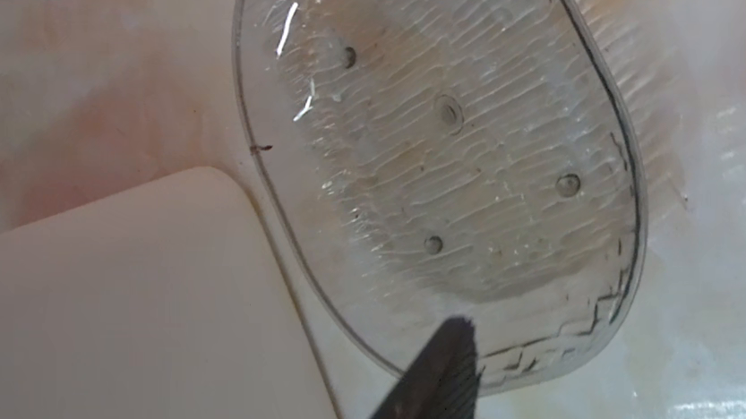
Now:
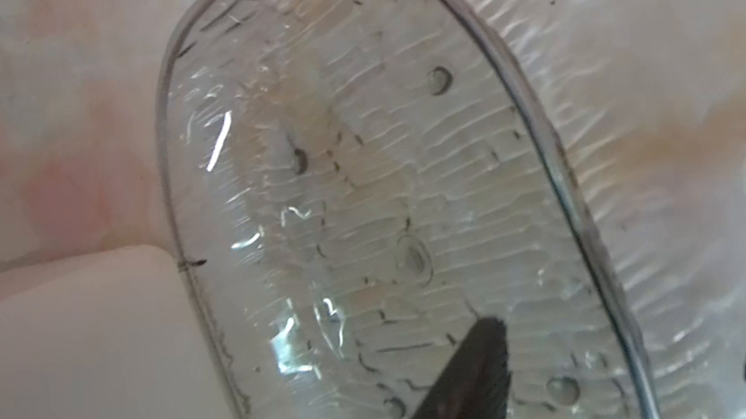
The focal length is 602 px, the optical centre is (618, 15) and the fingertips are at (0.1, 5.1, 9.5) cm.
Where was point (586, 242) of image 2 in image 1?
[597, 58]
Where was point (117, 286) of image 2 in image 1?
[172, 200]
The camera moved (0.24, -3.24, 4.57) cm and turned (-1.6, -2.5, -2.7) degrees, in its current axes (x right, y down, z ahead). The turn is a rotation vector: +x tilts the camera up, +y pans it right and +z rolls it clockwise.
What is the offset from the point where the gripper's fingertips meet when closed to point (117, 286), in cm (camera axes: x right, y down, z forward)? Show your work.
Match in image 1: (172, 200)
Lens distortion: small
Corrected for the turn = (172, 200) rotated by (1.6, 2.5, 2.7) degrees = (207, 157)
Shift in y = 157 - 286 = -129 px
Pixels from centre = 157 - 15 = 142 px
Depth = (focal length * move down - pixels from centre * move ahead) / shift = (602 * (-3.24) - 142 * 4.57) / (-129) = (-1950.48 - 648.94) / (-129) = -2599.42 / (-129) = 20.2 cm
Right of the camera ≈ -16.8 cm
Down from the camera ≈ 8.5 cm
From the fingertips = (right, down, depth) - fingertips = (-16.8, 8.5, 20.2) - (0.1, 5.1, 9.5) = (-16.9, 3.4, 10.7) cm
Would the fingertips close on that exact spot? no
